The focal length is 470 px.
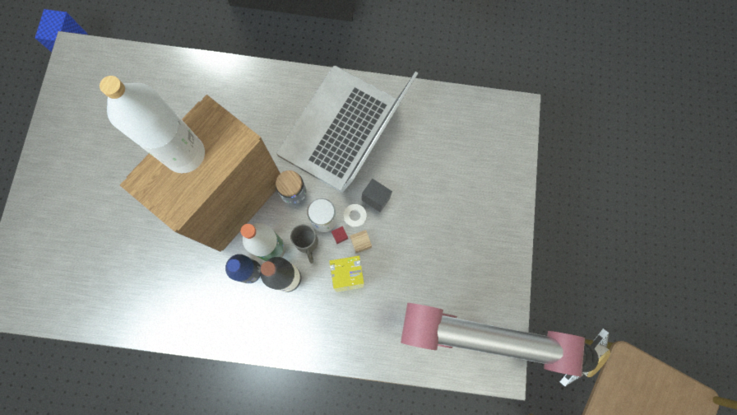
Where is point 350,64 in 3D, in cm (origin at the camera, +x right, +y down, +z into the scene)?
(-9.2, -74.3, 244.3)

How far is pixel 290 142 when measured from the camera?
1357 millimetres

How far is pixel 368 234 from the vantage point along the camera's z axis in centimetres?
131.8

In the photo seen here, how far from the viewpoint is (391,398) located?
82.60 inches

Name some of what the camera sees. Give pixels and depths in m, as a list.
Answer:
- cube [340, 235]: 1.280 m
- box [376, 195]: 1.257 m
- laptop [340, 128]: 1.369 m

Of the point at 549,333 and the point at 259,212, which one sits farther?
the point at 259,212

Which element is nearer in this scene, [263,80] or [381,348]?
[381,348]

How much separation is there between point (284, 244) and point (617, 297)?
5.663 ft

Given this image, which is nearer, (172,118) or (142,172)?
(172,118)

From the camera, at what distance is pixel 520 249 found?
1.321m

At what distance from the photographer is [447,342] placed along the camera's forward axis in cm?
85.9

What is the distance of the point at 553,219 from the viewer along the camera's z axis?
90.42 inches

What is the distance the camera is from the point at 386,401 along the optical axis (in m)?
2.095

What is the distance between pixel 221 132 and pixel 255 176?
15.2 cm

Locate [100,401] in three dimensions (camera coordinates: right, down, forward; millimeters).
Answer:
(-1175, 850, 2061)

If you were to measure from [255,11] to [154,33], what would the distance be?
0.535 m

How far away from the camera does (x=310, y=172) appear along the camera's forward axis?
1.339 m

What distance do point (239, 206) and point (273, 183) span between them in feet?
0.444
